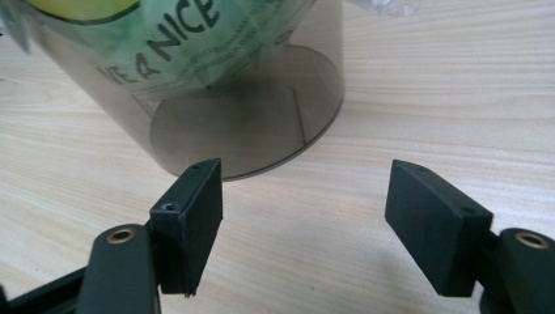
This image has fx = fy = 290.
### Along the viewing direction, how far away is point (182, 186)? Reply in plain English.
It's 8 centimeters away.

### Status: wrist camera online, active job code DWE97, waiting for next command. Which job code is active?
DWE97

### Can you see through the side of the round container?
Yes, the container's side is see-through.

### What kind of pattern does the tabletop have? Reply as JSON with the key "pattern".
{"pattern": "light wood grain"}

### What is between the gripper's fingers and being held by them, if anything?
Nothing, it's empty

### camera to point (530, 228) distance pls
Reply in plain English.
The depth is 11 centimeters.

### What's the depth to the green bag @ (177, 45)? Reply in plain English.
The depth is 10 centimeters.

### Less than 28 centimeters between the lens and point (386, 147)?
yes

